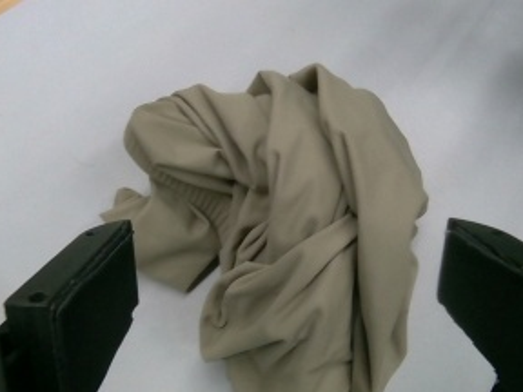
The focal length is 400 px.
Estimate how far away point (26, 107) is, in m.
0.32
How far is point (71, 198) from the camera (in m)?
0.29
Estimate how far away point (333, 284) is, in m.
0.17
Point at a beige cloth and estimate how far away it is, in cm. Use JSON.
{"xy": [287, 196], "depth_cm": 17.4}
